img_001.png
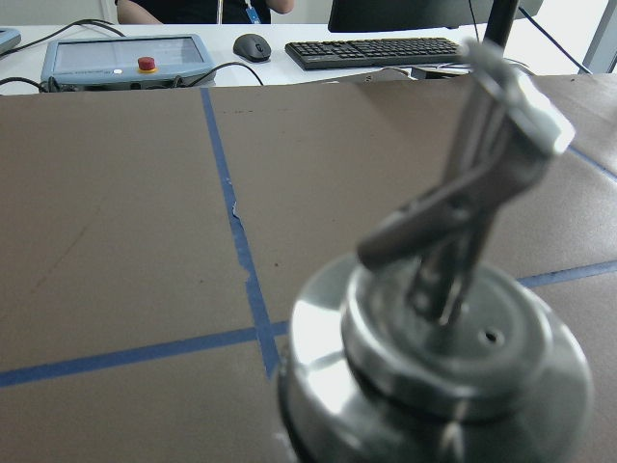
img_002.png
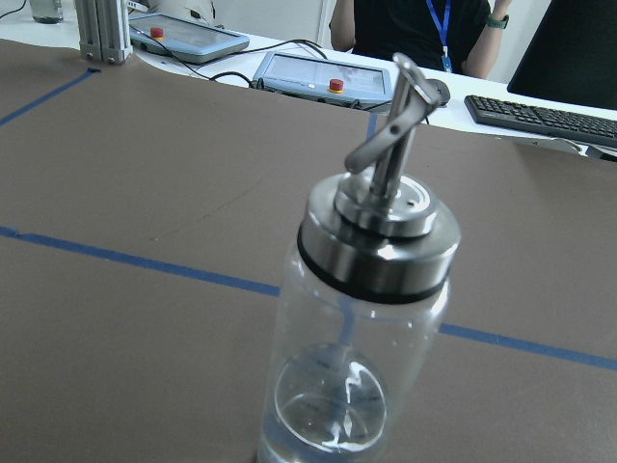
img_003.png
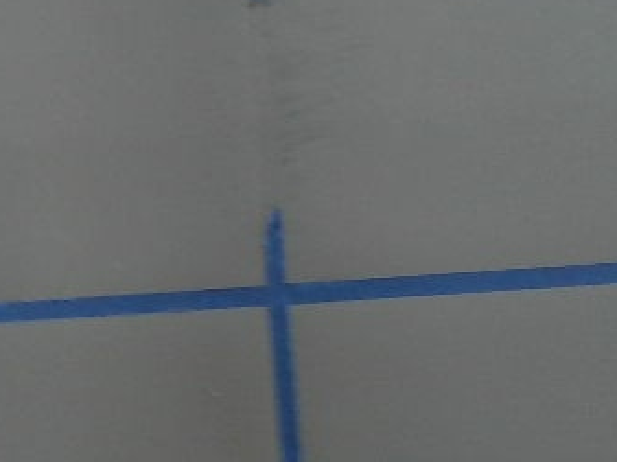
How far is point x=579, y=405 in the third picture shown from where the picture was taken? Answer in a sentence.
From where the picture was taken, point x=579, y=405 in the third picture shown is about 40.1 centimetres away.
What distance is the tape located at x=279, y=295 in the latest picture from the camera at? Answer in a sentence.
The camera is separated from the tape located at x=279, y=295 in the latest picture by 40.7 centimetres.
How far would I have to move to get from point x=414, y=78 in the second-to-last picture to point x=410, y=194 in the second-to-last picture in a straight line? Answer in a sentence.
A straight line from point x=414, y=78 in the second-to-last picture to point x=410, y=194 in the second-to-last picture would be 3.7 centimetres long.
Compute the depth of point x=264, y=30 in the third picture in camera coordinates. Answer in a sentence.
The distance from the camera to point x=264, y=30 in the third picture is 43.1 centimetres.
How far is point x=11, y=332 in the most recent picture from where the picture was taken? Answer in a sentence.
The depth at point x=11, y=332 in the most recent picture is 40.1 centimetres.
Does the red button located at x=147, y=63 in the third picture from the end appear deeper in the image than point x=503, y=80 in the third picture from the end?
yes
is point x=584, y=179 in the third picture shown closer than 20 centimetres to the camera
no
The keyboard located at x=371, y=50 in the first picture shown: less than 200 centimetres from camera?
yes
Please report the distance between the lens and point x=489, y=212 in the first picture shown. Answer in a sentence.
From where the picture was taken, point x=489, y=212 in the first picture shown is about 14.1 centimetres away.
